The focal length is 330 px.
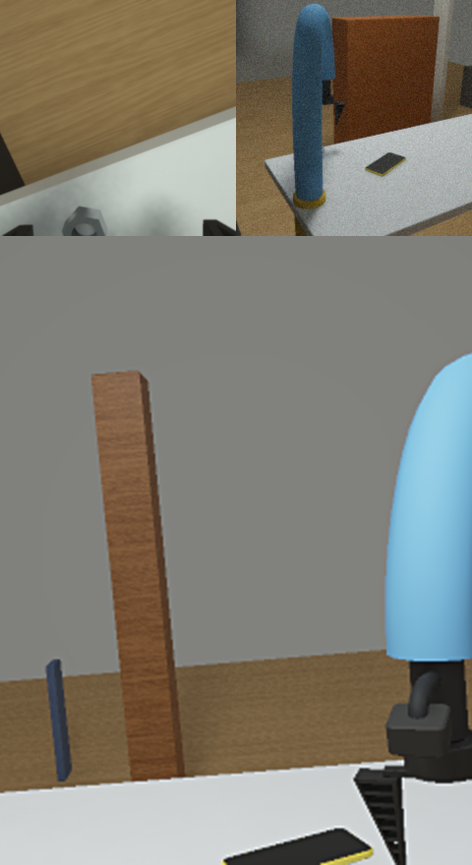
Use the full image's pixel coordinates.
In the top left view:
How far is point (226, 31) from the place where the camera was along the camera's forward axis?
0.93 meters

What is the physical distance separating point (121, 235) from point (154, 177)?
0.05 metres

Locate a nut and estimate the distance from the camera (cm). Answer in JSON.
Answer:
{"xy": [85, 217], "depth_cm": 21.5}

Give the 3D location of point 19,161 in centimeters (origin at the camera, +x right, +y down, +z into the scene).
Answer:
(-29.7, 13.1, 101.0)

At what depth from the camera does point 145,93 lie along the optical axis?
0.96m

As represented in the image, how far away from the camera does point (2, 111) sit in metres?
0.98

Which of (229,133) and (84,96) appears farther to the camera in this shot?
(84,96)

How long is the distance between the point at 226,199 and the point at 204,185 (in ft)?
0.06

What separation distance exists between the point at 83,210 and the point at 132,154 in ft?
0.16

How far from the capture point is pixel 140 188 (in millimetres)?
225

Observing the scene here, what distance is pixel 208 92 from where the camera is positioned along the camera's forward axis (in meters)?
0.96

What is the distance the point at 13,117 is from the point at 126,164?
0.82 metres

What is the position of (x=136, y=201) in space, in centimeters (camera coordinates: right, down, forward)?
(1.3, 5.7, 22.7)

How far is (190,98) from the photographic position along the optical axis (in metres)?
0.96

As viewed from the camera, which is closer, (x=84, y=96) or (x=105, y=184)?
(x=105, y=184)

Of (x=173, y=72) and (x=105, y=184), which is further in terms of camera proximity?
(x=173, y=72)

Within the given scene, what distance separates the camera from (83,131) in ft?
3.25

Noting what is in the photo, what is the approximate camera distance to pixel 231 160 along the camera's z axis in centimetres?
22.0
